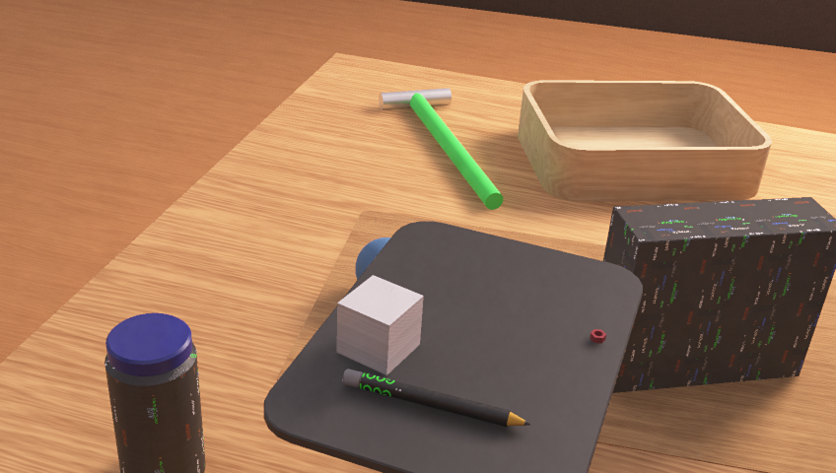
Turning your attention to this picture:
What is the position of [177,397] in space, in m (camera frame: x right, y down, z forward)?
(-0.182, 0.122, 0.719)

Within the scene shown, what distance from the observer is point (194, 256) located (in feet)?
3.535

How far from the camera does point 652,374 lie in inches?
35.86

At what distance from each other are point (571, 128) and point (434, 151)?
0.228 m

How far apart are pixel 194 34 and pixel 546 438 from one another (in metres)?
3.364

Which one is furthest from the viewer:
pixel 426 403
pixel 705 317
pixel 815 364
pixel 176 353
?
pixel 815 364

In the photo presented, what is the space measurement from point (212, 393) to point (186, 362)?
0.170 metres

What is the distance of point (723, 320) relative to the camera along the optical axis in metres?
0.892

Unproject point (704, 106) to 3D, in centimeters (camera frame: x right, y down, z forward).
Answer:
(43.1, -19.5, 143.1)

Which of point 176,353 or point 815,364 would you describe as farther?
point 815,364

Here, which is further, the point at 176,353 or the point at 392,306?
the point at 176,353

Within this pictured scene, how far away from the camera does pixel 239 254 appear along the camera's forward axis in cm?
108.6

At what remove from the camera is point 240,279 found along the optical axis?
3.426 ft

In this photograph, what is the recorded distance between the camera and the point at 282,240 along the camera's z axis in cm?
111.7

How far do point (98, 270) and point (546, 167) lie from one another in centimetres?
140.2

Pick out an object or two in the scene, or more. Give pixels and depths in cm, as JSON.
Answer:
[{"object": "pen", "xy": [432, 398], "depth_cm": 59.5}, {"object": "jar", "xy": [155, 395], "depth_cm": 70.7}]

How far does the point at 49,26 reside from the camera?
3673mm

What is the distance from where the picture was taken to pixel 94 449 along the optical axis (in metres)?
0.813
